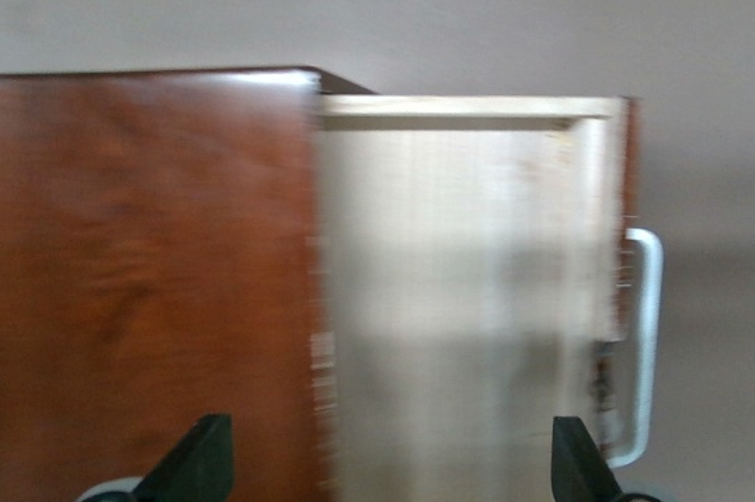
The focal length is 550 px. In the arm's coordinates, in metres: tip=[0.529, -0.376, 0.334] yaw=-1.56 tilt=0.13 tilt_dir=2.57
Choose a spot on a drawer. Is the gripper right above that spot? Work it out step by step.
Drawer: at (452, 288)
Where the gripper would land: (435, 252)
Offset right in the image ≈ 0.013 m
Offset up in the image ≈ -0.026 m
Image right, in the arm's axes = (cos(yaw), sin(yaw)) = (cos(-1.56), sin(-1.56)) = (0.011, -1.000)
Image up, in the arm's axes = (-sin(yaw), cos(yaw)) = (1.000, 0.011)
Move = offset right × image right + offset up × image up = 0.013 × (0.011, -1.000) + (-0.026) × (1.000, 0.011) = (-0.026, -0.013) m
Goal = tip + move = (0.529, -0.376) + (-0.026, -0.013) = (0.503, -0.389) m
Distance to move = √((-0.026)² + (-0.013)²) = 0.029 m
Lined up (within 0.02 m)? 0.029 ≥ 0.02, so no
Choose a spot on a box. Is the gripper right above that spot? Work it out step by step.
Box: at (143, 302)
Where the gripper would land: (435, 252)
Offset right in the image ≈ -0.155 m
Offset up in the image ≈ -0.005 m
Image right, in the arm's axes = (cos(yaw), sin(yaw)) = (cos(-1.56), sin(-1.56)) = (0.011, -1.000)
Image up, in the arm's axes = (-sin(yaw), cos(yaw)) = (1.000, 0.011)
Move = offset right × image right + offset up × image up = -0.155 × (0.011, -1.000) + (-0.005) × (1.000, 0.011) = (-0.007, 0.155) m
Goal = tip + move = (0.529, -0.376) + (-0.007, 0.155) = (0.522, -0.221) m
Distance to move = √((-0.007)² + 0.155²) = 0.155 m
Lined up (within 0.02 m)? 0.155 ≥ 0.02, so no
